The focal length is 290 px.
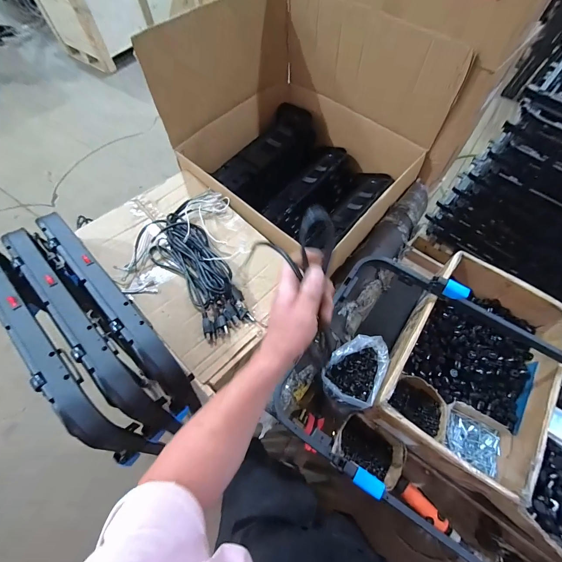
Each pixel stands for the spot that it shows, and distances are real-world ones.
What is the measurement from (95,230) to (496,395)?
1.148m

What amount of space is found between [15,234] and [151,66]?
48.4 centimetres

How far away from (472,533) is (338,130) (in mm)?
1275

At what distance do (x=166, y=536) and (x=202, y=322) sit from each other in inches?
16.50

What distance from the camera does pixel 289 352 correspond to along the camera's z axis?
0.372 metres

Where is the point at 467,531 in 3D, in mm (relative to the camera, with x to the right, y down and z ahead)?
(470, 632, 668)

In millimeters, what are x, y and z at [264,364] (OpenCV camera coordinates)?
(-21, 113, 377)

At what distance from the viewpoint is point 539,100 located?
42.69 inches

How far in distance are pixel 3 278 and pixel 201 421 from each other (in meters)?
0.477

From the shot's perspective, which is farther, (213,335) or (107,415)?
(213,335)

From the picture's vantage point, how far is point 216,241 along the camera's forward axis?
2.482ft

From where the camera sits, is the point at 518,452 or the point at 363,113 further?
the point at 363,113

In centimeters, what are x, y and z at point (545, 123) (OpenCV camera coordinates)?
(102.3, -60.5, 108.2)

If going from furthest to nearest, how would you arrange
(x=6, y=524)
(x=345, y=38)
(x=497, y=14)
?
(x=6, y=524) → (x=345, y=38) → (x=497, y=14)

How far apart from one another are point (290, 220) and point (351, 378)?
1.744 feet

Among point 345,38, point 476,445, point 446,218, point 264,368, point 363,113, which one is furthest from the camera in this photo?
point 446,218

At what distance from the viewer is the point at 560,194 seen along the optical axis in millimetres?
1216

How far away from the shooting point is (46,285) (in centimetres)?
54.0

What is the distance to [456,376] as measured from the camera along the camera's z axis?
2.486ft

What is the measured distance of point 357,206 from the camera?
3.156ft

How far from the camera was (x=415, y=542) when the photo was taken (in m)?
1.059

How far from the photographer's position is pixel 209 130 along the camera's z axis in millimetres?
928

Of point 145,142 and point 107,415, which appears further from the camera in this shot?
point 145,142
